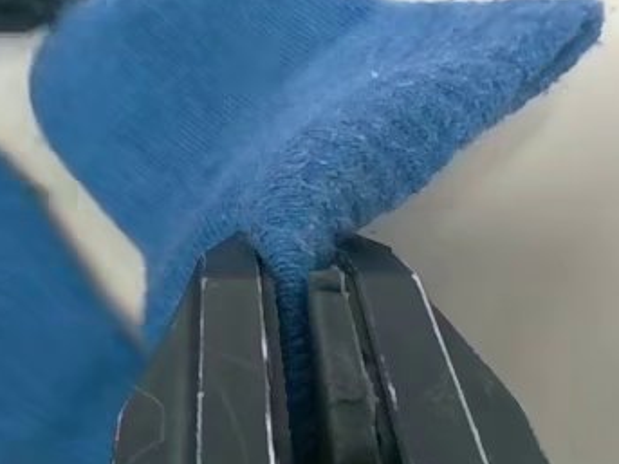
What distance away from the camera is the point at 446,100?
0.314 feet

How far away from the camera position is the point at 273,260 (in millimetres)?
82

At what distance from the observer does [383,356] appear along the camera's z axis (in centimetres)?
6.9

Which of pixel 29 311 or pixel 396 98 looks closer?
pixel 396 98

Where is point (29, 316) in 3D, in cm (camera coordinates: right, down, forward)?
(-6.5, 2.0, 16.0)

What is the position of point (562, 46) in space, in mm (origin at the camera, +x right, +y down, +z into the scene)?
(36, -27, 106)

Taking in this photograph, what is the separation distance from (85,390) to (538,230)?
0.099 meters

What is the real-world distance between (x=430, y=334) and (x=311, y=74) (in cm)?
7.9

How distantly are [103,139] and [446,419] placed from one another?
0.111 m

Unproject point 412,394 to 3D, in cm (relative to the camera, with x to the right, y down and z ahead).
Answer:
(0.9, 1.4, 6.6)

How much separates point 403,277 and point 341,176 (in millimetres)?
16

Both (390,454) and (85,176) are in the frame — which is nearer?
(390,454)

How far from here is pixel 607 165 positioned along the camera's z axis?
0.497ft

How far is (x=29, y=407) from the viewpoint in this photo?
149 millimetres

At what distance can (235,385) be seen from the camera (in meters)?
0.064

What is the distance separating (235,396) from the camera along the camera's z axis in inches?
2.49

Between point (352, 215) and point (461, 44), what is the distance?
0.033 metres

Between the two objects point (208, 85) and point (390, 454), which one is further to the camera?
point (208, 85)

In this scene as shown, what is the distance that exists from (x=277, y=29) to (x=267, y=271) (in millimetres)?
83

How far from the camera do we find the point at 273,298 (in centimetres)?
7.6

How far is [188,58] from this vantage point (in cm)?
15.0

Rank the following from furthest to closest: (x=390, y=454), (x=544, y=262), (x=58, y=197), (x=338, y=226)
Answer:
(x=58, y=197)
(x=544, y=262)
(x=338, y=226)
(x=390, y=454)

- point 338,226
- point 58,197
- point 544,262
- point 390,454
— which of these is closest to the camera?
point 390,454
